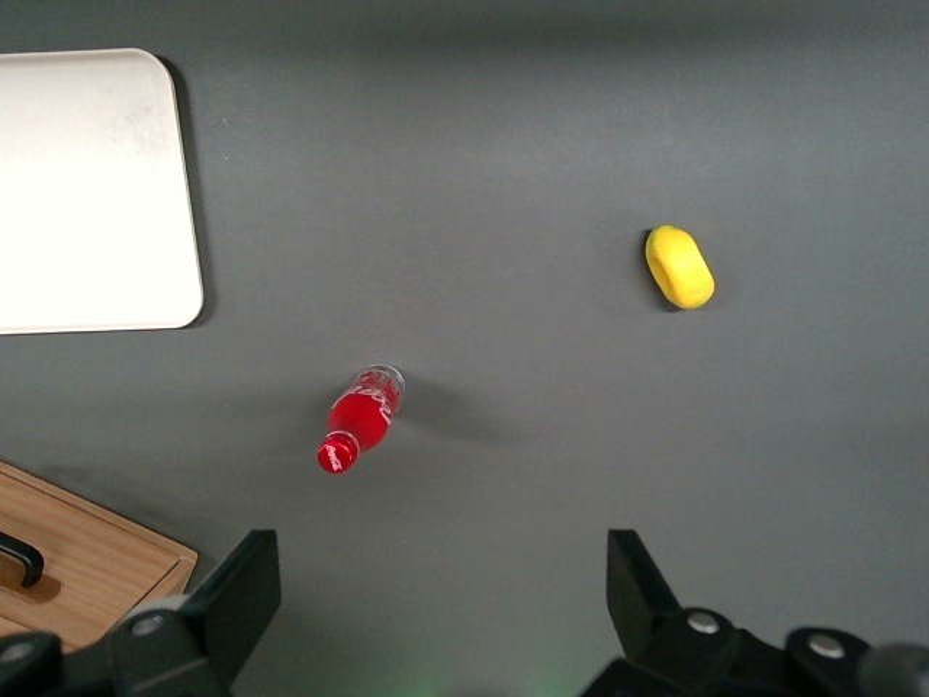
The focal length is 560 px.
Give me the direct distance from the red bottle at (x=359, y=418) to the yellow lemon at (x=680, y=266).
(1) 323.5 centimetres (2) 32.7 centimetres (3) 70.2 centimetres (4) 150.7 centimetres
2
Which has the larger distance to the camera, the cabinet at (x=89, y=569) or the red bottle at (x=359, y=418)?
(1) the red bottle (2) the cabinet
2
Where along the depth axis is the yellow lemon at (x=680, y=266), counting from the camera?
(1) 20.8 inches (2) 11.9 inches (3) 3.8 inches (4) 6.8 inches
1
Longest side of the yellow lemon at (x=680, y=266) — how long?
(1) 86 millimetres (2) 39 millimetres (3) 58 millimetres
1
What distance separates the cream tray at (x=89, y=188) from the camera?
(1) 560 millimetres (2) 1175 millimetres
1
